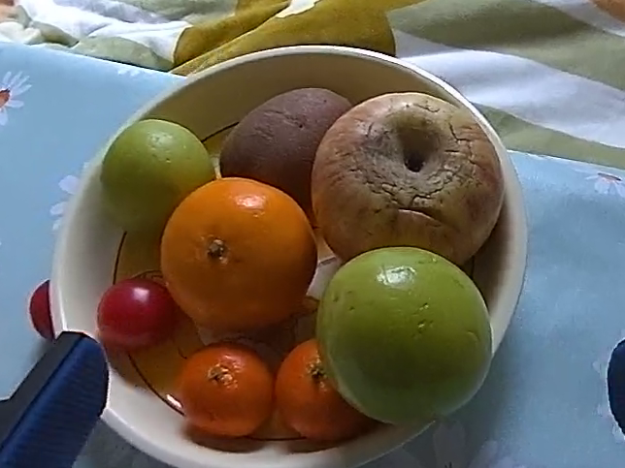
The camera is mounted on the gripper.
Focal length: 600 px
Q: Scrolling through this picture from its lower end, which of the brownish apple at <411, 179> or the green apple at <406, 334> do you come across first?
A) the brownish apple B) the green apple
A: B) the green apple
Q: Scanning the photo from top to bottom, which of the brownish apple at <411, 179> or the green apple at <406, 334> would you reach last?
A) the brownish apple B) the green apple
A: B) the green apple
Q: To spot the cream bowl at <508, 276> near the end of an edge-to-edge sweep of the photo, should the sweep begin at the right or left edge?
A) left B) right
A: A) left
